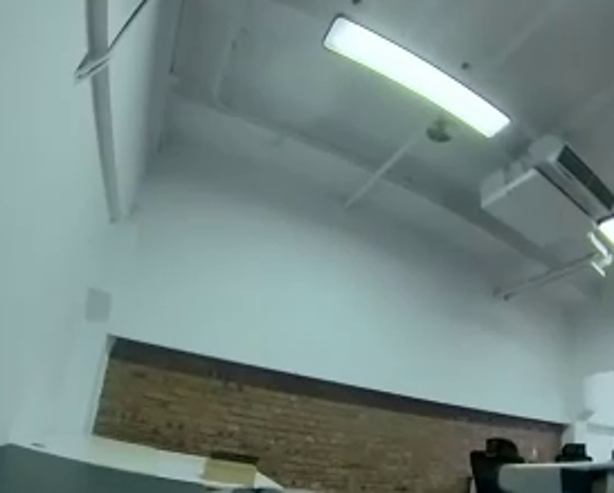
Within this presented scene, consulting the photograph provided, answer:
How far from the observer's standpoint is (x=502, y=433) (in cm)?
301.4

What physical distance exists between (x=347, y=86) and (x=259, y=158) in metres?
0.872

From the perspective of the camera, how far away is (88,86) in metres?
1.103

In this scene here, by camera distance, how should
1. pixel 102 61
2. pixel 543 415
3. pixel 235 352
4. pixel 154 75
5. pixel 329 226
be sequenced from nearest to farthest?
pixel 102 61 < pixel 154 75 < pixel 235 352 < pixel 329 226 < pixel 543 415

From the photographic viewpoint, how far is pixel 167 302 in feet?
6.709

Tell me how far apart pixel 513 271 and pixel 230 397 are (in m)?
3.345

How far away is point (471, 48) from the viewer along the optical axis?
207.5cm

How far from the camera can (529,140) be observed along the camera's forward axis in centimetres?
240.7

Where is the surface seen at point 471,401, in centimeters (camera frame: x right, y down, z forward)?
(155.6, 134.8, 282.1)

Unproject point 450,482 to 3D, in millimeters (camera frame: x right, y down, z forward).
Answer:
(1388, 2040, 2539)

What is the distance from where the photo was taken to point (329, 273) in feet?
8.740

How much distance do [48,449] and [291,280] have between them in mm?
1872

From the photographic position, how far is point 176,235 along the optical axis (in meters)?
2.261

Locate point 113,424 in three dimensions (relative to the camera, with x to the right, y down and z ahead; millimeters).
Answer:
(-1181, 1060, 1679)

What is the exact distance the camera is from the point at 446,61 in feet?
7.154

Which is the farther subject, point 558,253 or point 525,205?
point 558,253

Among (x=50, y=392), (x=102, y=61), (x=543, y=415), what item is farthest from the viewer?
(x=543, y=415)

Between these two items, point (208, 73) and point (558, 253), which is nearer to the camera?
point (208, 73)

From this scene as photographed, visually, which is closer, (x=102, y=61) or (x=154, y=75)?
(x=102, y=61)

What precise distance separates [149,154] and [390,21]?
1781 mm

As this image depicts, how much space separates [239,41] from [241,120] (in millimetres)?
542

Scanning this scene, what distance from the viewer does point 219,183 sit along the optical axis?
8.474 ft

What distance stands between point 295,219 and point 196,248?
2.742 ft
